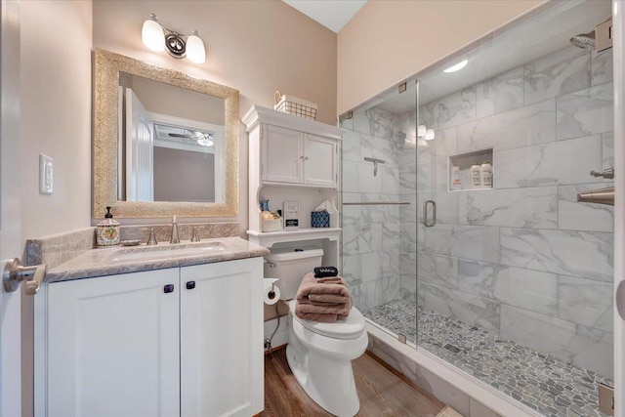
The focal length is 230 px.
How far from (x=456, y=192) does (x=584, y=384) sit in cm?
148

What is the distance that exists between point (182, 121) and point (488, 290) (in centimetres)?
275

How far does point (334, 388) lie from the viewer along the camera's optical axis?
123 centimetres

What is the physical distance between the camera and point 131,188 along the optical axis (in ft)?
4.42

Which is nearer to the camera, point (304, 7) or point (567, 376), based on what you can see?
point (567, 376)

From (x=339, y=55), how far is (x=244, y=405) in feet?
9.06

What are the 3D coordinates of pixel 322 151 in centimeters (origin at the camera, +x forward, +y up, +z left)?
(189, 46, -8)

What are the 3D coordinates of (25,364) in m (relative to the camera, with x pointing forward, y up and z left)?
(0.70, -0.47, 0.87)

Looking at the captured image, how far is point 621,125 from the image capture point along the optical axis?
43 cm

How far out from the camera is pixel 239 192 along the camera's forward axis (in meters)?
1.69

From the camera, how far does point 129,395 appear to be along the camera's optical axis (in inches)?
34.1

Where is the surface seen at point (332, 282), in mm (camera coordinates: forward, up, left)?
(1401, -450, -121)

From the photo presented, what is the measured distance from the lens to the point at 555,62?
1.64 metres

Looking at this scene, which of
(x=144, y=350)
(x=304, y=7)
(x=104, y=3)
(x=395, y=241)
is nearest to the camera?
(x=144, y=350)

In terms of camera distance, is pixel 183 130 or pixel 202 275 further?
pixel 183 130

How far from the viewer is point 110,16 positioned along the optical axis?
4.28 feet

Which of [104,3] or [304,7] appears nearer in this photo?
[104,3]

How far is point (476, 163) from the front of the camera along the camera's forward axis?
2.12 meters

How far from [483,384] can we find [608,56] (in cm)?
198

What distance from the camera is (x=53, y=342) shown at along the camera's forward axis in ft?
2.48

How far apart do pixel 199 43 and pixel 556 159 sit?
2614mm

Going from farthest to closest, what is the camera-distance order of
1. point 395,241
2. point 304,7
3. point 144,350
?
point 395,241 → point 304,7 → point 144,350

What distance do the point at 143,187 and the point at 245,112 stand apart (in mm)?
855
